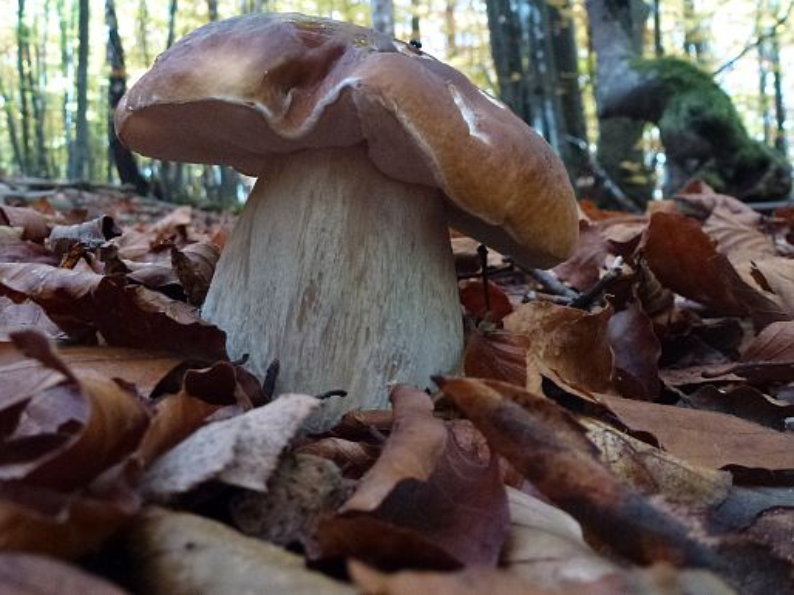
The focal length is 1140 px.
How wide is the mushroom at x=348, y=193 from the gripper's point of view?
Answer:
11.2 centimeters
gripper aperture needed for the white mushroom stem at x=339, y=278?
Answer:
7.2 centimeters
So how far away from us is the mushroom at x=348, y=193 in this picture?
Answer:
31.9 centimeters
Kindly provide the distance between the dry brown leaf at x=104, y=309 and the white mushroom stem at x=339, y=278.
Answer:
6.5 centimeters
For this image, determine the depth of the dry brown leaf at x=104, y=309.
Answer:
30.8 centimeters
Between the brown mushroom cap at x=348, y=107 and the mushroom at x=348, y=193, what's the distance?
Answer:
3.6 centimeters
